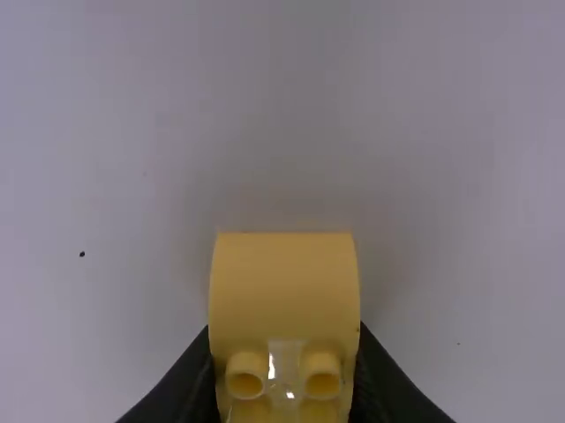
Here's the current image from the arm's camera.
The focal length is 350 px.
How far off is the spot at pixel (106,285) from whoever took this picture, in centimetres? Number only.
9.0
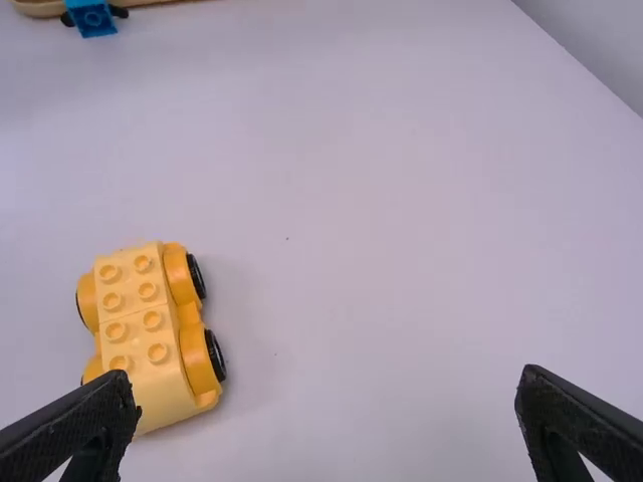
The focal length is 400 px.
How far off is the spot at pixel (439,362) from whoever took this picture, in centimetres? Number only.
21.5
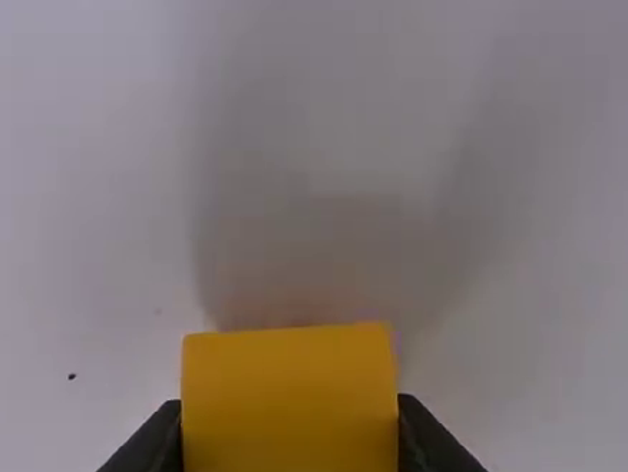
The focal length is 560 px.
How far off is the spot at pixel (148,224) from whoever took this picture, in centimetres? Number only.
9.3
